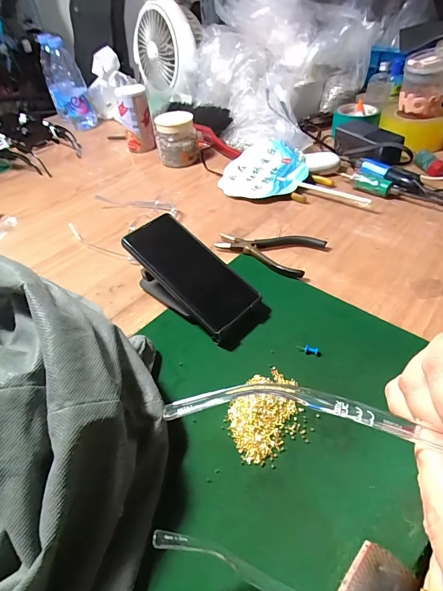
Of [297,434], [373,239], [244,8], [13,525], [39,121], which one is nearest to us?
[13,525]

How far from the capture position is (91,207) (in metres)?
0.617

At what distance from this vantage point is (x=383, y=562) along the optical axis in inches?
9.05

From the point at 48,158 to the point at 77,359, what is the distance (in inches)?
29.59

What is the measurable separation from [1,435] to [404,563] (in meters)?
0.273

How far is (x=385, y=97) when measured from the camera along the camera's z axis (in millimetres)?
729

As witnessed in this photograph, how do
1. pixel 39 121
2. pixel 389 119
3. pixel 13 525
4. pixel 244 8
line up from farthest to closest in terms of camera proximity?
pixel 39 121, pixel 244 8, pixel 389 119, pixel 13 525

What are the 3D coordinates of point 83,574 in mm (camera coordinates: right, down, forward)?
(-86, 174, 216)

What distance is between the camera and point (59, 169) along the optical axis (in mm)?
761

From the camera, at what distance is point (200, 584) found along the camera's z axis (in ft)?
0.773

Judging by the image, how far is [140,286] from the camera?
1.467 ft

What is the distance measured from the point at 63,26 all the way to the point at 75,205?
6.997 ft

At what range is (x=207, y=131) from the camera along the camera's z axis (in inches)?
28.85

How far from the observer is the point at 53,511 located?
0.201 metres

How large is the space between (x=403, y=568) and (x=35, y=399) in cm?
26.7

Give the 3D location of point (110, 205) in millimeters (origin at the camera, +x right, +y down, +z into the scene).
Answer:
(-195, -158, 610)

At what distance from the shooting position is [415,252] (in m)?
0.453

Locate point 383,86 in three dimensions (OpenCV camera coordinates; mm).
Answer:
(342, -439, 732)

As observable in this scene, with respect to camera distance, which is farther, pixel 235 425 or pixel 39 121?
pixel 39 121

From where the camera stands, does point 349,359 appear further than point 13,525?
Yes

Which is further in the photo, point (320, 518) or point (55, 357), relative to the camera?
point (320, 518)

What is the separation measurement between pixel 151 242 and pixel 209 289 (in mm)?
89

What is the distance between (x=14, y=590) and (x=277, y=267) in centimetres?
37.1
